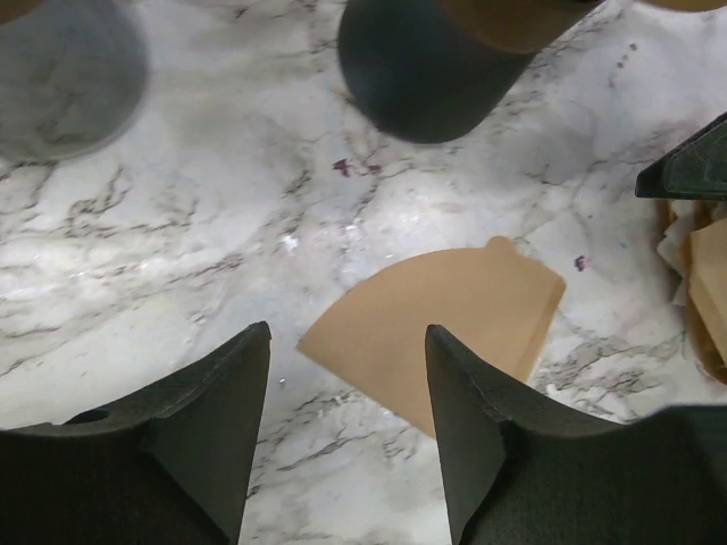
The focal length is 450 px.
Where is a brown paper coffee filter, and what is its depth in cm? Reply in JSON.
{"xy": [493, 295], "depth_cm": 24.3}
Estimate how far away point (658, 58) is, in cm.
30.0
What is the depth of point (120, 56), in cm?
18.8
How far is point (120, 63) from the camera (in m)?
0.187
